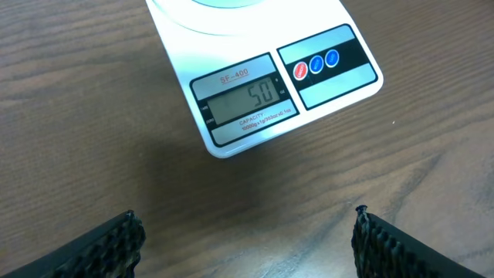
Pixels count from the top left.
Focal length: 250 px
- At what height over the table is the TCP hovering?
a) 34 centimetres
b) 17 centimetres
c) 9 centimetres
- c) 9 centimetres
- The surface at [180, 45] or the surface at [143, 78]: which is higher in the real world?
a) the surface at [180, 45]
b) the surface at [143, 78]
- a) the surface at [180, 45]
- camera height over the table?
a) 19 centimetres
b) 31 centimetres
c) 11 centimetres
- a) 19 centimetres
